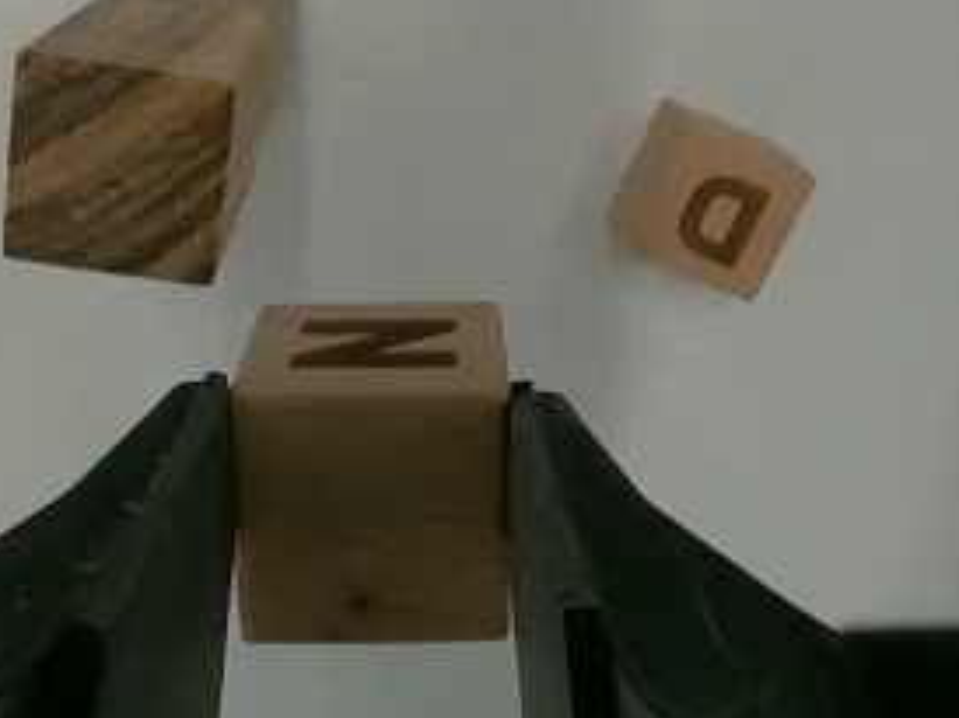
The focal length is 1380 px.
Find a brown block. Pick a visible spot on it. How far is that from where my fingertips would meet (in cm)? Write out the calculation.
Where the fingertips would meet: at (374, 421), depth ~ 14.9 cm
Brown block: at (372, 408), depth ~ 14.2 cm
Forward = object depth - fingertip depth = 14.2 - 14.9 = -0.7 cm
Right of the fingertips ~ 0.0 cm
Down from the fingertips ~ -0.2 cm
Total distance = sqrt(forward**2 + right**2 + down**2) = sqrt((-0.7)**2 + 0.0**2 + (-0.2)**2) = 0.7 cm
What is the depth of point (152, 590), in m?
0.102
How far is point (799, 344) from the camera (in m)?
0.323
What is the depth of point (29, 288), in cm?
31.4
